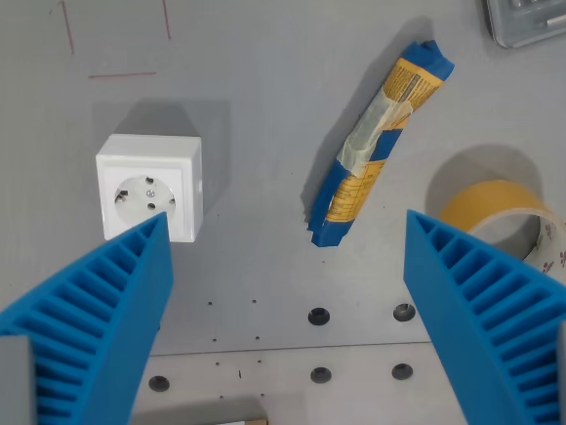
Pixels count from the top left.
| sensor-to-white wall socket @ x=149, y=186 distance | 40 centimetres |
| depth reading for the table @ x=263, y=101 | 41 centimetres |
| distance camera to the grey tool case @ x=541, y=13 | 38 centimetres |
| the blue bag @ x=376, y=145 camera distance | 40 centimetres |
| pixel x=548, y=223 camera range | 43 centimetres |
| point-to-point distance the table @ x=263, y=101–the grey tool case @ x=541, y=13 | 19 centimetres |
